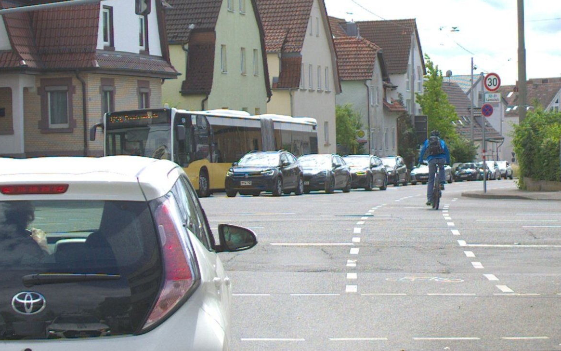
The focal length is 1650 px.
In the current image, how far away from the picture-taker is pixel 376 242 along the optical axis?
24.8 m

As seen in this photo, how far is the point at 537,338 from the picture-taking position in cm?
1340

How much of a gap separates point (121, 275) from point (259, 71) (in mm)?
72460

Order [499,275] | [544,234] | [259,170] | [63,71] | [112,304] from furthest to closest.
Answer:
[63,71] > [259,170] > [544,234] > [499,275] > [112,304]

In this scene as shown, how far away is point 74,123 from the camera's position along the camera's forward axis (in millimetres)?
61274

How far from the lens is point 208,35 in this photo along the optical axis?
74269 mm

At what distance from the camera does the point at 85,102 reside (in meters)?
61.0

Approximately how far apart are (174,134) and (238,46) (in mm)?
23651

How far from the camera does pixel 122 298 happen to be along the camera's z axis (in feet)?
21.4

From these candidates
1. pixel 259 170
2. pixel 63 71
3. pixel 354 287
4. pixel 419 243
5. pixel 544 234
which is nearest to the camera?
pixel 354 287

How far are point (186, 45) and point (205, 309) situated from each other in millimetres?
67674

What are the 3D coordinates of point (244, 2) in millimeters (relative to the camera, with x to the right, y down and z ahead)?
(-1673, -8057, 77306)

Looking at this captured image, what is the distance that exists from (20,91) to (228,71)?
14.6 metres

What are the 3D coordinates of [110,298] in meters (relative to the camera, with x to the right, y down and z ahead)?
(-0.67, 0.48, 6.48)

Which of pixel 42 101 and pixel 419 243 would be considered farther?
pixel 42 101

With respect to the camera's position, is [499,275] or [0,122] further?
[0,122]

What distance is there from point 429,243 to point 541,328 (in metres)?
11.1

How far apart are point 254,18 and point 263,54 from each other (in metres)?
2.21

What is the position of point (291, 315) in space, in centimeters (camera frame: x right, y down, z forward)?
(10, 124, 1483)

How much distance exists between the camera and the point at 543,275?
20028 mm

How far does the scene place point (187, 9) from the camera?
75.2 m

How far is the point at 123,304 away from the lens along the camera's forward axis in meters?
6.49

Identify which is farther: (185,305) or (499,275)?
(499,275)
